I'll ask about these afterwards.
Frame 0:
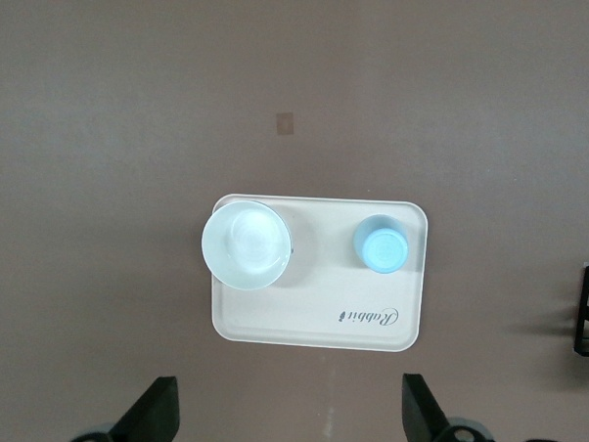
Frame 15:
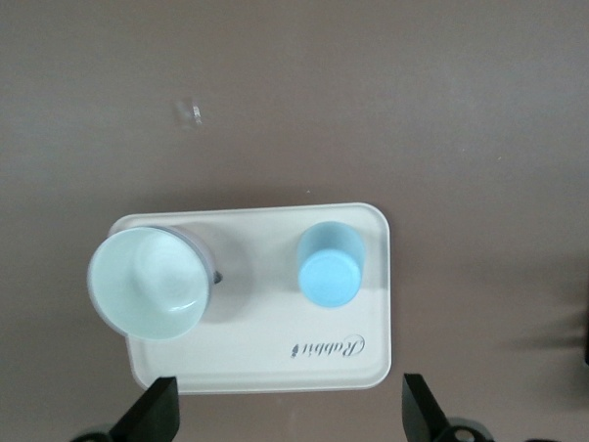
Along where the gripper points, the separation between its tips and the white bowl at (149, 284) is 0.25 metres.
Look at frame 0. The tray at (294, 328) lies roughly 0.41 metres from the fingertips.
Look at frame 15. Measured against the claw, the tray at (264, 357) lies left.
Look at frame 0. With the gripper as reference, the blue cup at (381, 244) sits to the right.
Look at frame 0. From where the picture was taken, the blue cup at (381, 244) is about 0.45 metres away.
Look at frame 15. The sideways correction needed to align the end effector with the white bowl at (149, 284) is 0.18 metres left.
